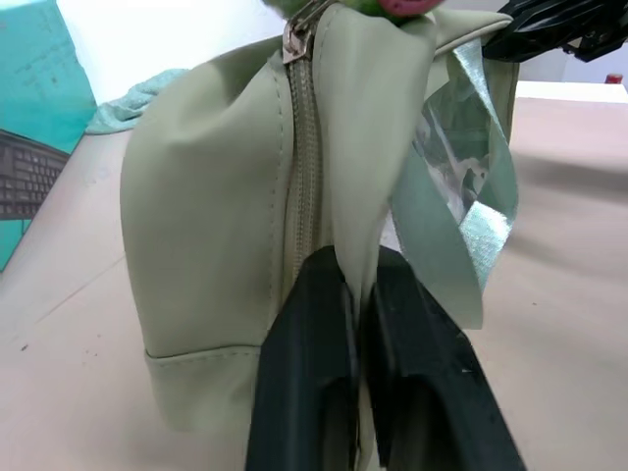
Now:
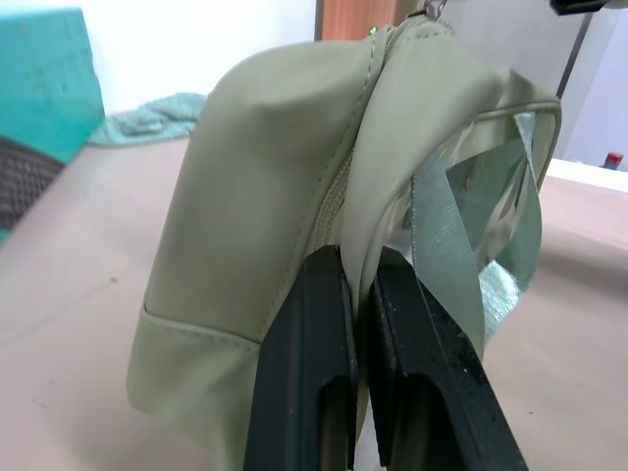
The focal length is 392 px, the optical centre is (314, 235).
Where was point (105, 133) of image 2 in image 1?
[101, 121]
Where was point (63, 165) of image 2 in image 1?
[67, 155]
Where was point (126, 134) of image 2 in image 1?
[121, 119]
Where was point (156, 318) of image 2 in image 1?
moved
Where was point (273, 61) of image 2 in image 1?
moved
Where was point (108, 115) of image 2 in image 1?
[100, 104]
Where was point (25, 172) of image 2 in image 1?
[34, 164]
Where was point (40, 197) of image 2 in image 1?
[52, 186]
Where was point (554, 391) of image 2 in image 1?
[555, 284]
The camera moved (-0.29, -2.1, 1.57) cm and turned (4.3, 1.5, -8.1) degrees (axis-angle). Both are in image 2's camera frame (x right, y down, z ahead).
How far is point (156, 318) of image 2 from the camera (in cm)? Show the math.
Match in image 1: it moved, so can't triangulate
Depth by eye ≈ 11.6 cm
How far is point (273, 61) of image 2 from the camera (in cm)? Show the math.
Match in image 1: it moved, so can't triangulate
Depth by eye ≈ 10.9 cm
